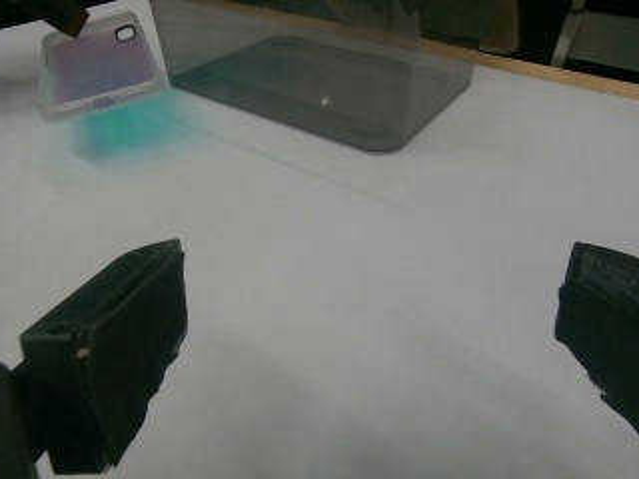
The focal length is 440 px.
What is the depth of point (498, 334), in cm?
18.3
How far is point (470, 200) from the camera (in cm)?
25.3
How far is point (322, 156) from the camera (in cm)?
29.0
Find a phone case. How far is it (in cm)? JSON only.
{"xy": [98, 72], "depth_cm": 28.3}
